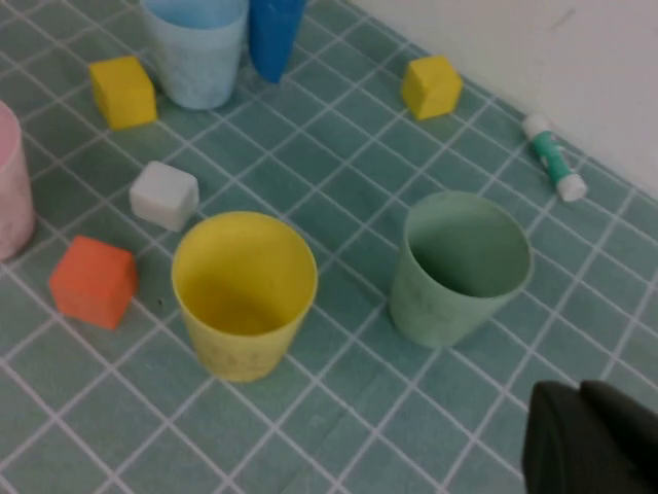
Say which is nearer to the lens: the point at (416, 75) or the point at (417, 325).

point at (417, 325)

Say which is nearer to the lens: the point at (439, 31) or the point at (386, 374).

point at (386, 374)

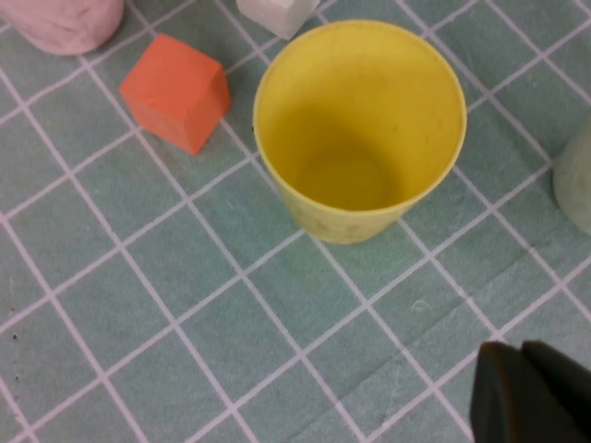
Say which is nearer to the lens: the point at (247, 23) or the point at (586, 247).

point at (586, 247)

